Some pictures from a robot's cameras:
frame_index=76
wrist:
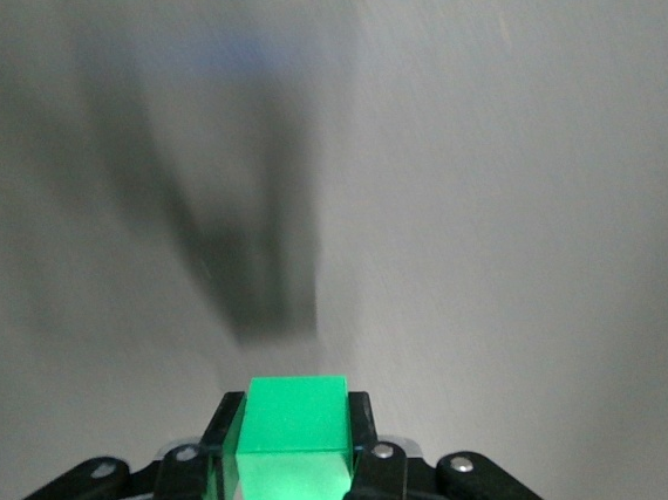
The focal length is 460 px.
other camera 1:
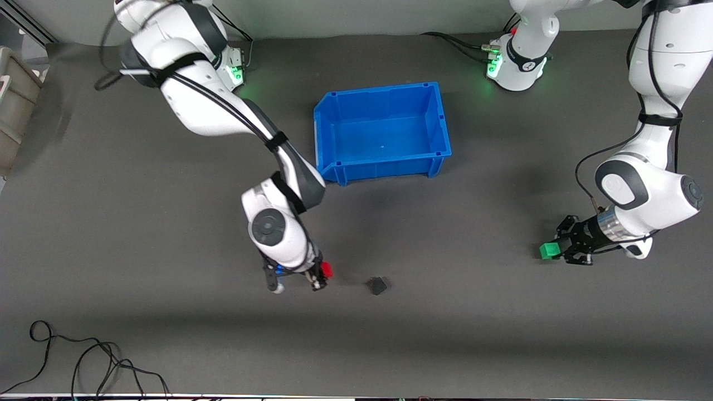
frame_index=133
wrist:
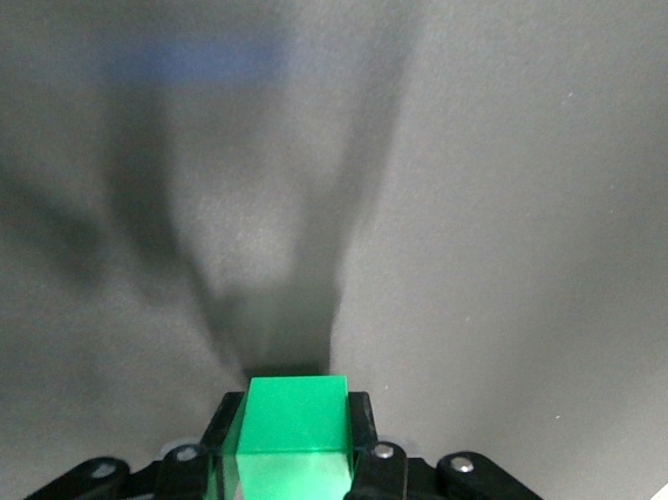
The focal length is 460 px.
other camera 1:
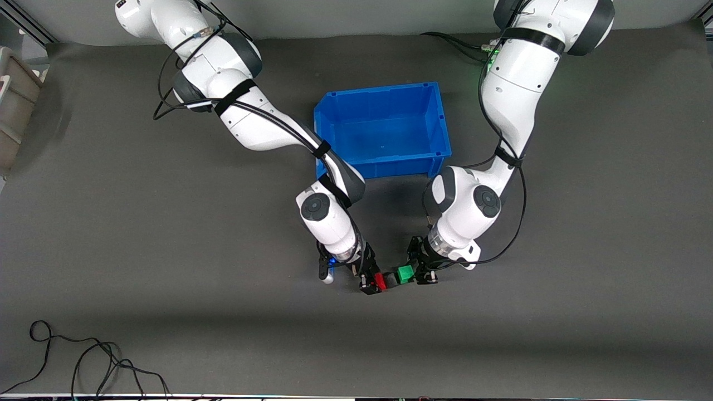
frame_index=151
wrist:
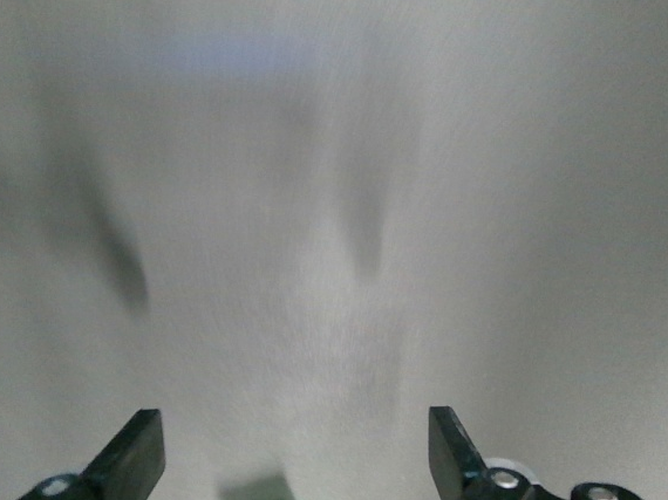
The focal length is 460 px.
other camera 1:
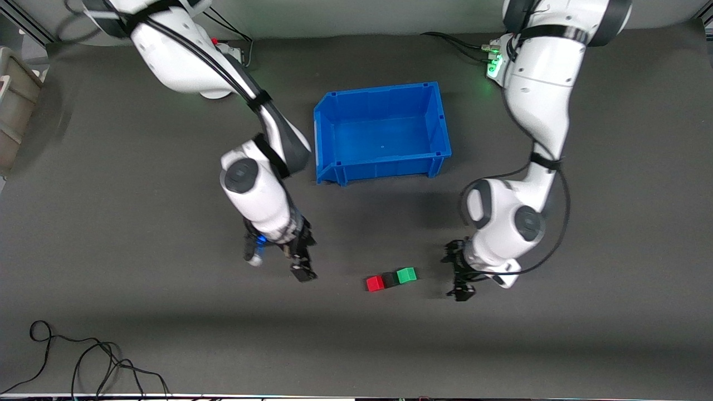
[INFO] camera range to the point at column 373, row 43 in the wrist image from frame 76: 5.7 inches
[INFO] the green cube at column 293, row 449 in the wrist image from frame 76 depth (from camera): 5.1 inches
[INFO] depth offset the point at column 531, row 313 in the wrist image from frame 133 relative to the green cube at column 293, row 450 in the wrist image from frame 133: 2.9 inches
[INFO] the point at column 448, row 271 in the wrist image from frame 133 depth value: 7.0 inches
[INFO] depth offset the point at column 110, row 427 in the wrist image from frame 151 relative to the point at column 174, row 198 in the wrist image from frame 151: 1.4 inches
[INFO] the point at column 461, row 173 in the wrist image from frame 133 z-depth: 6.1 inches
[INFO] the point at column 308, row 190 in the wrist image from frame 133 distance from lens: 5.8 inches
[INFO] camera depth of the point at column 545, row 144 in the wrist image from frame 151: 7.0 inches
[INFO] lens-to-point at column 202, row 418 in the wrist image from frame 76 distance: 8.1 inches
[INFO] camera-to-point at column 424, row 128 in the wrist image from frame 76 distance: 6.3 inches
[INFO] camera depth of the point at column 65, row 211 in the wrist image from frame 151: 6.2 inches
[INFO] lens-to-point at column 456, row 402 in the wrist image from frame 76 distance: 8.7 inches
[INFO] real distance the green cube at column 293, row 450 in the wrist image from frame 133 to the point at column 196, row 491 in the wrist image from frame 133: 1.5 inches
